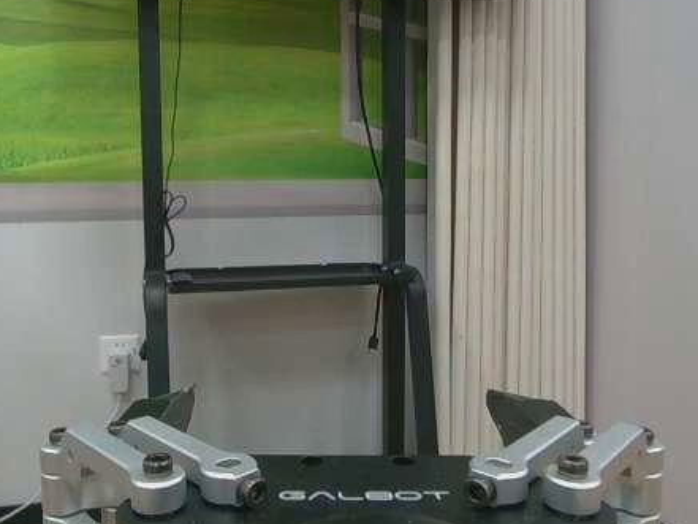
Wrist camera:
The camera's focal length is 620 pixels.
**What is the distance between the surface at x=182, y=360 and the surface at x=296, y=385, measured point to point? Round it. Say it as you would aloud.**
One foot

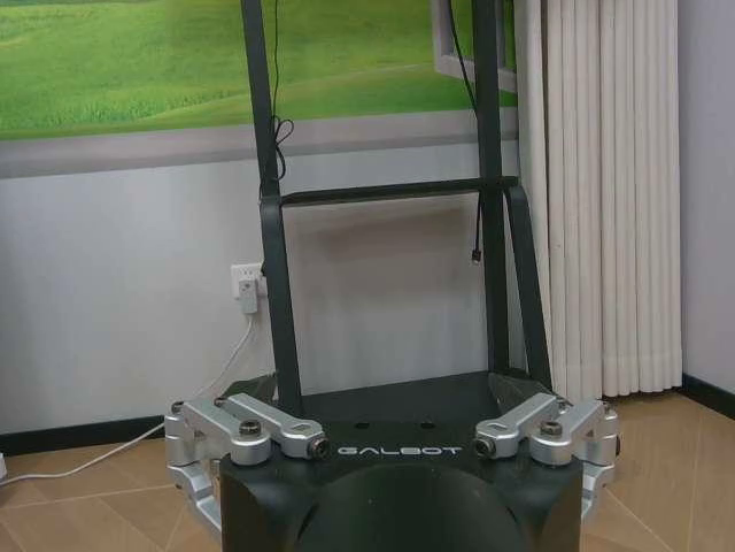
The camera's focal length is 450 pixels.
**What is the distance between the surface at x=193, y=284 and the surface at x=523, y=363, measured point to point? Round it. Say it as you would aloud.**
Three feet

